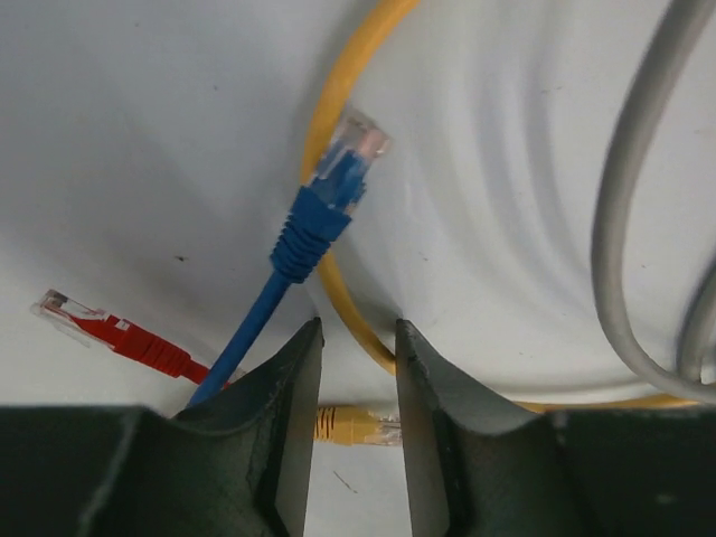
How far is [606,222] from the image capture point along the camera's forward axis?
0.425ft

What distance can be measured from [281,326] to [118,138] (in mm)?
76

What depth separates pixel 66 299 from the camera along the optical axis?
5.19 inches

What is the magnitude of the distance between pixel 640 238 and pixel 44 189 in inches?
6.89

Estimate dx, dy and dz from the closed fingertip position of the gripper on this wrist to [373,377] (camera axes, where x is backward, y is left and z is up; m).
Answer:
(-0.021, -0.006, -0.023)

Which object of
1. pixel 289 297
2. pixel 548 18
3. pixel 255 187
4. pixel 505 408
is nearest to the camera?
pixel 505 408

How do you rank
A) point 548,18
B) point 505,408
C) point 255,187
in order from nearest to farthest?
1. point 505,408
2. point 548,18
3. point 255,187

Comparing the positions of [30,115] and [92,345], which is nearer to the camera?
[30,115]

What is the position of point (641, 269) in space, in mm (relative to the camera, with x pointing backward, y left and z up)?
(-143, -92, 1)

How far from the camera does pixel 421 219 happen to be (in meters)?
0.128

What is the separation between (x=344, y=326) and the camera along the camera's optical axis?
0.153m

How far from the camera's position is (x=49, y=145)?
111 millimetres

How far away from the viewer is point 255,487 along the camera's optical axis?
0.060 m

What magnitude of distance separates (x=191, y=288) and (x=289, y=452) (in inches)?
3.18

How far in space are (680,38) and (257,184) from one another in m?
0.108

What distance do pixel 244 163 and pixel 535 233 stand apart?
87mm

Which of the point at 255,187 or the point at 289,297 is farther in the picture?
the point at 289,297

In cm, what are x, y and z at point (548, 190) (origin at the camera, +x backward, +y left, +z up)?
(-12.4, -5.3, 2.3)

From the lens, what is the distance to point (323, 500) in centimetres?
23.4

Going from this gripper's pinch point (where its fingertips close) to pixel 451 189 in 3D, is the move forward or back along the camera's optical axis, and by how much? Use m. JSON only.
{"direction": "back", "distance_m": 0.027}

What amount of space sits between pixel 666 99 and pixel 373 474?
19.6 centimetres

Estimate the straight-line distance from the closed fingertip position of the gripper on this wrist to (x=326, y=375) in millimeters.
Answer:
32

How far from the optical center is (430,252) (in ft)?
0.444

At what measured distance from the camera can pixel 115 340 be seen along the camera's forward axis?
132mm

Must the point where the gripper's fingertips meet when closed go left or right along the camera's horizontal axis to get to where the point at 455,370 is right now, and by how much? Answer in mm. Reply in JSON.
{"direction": "right", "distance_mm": 23}

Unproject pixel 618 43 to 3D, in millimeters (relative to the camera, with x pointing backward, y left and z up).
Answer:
(-101, -60, 53)

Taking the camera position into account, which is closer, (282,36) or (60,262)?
(282,36)
